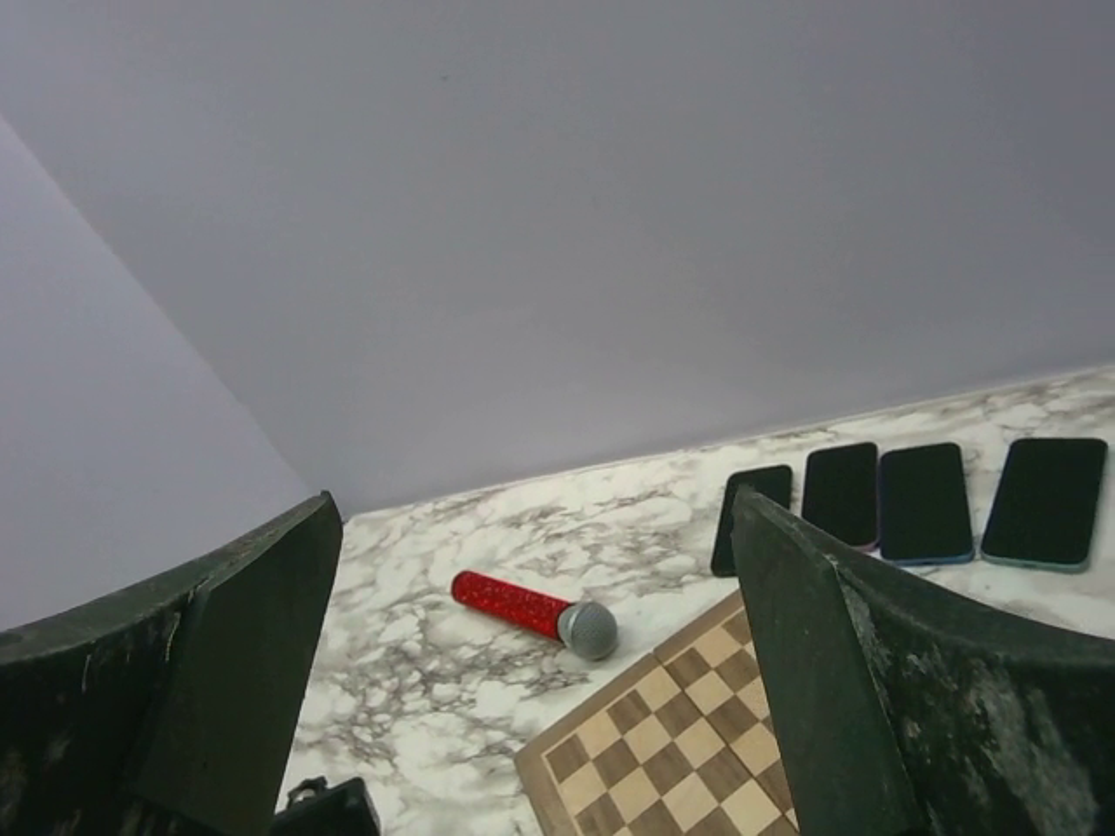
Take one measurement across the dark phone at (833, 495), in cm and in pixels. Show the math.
True size ≈ 6.7 cm
Endpoints: (804, 495), (877, 495)
Apparent size = 877 − 804 = 73 px
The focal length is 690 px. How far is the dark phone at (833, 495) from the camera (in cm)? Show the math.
Distance = focal length × true size / apparent size = 690 × 6.7 / 73 = 63.3 cm
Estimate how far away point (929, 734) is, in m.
0.07
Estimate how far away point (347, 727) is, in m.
0.71
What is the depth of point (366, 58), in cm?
69.5
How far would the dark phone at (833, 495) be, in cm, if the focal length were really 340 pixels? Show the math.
Distance = focal length × true size / apparent size = 340 × 6.7 / 73 = 31.2 cm
